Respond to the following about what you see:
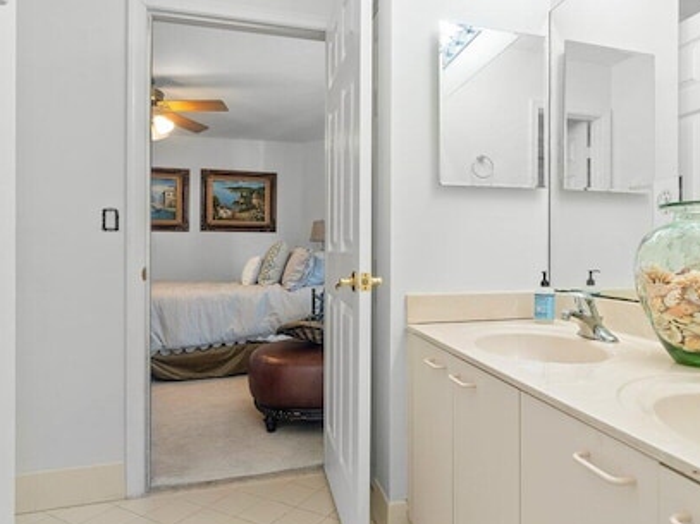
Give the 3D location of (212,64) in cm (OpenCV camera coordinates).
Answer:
(-99, -147, 402)

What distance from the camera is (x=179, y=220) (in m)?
6.26

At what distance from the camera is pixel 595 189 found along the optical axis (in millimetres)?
1709

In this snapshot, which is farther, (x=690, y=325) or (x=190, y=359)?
(x=190, y=359)

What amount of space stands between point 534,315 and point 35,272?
1960mm

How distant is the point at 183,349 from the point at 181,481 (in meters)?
1.89

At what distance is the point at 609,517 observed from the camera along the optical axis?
2.22 feet

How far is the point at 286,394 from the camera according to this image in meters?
2.81

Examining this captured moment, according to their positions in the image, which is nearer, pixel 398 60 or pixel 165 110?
pixel 398 60

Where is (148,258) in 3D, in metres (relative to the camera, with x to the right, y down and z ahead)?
(-0.85, -0.01, 2.32)

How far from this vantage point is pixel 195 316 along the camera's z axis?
13.7ft

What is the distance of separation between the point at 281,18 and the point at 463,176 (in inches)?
46.9

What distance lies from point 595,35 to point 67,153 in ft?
6.84

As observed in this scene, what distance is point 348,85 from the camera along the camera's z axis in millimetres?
1778

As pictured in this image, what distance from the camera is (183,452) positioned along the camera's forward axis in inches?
105

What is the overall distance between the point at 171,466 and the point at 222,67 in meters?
2.93

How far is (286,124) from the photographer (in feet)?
18.8

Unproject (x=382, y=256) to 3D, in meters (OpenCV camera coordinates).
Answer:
(0.13, -0.02, 1.85)

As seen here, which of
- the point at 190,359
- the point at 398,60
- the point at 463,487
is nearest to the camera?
the point at 463,487

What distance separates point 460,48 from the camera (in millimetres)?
1798

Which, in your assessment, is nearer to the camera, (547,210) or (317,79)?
(547,210)

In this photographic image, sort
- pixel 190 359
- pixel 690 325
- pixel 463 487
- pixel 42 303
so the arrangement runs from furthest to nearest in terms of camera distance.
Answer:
pixel 190 359 → pixel 42 303 → pixel 463 487 → pixel 690 325

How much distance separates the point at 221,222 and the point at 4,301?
5533 millimetres
